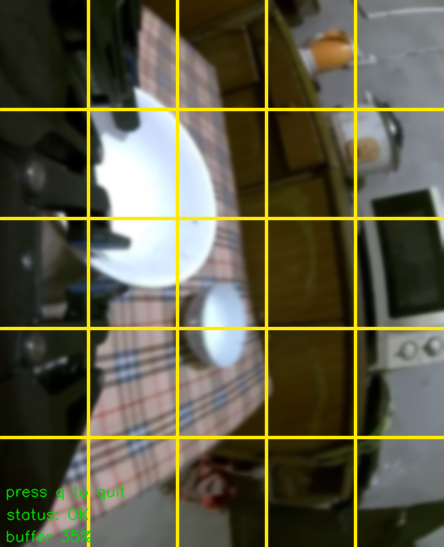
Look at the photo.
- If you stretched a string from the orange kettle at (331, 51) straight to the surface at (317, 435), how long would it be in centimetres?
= 127.3
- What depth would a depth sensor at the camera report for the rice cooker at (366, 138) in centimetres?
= 80.1
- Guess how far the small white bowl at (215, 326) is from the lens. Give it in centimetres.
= 48.3
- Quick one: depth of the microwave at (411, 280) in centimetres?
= 65.4
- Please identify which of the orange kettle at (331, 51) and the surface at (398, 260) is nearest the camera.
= surface at (398, 260)
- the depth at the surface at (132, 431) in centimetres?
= 31.6
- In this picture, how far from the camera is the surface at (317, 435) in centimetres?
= 65.2
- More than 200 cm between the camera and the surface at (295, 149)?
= No
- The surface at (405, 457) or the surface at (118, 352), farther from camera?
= surface at (405, 457)
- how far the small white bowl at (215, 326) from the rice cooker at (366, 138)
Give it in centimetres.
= 78.2
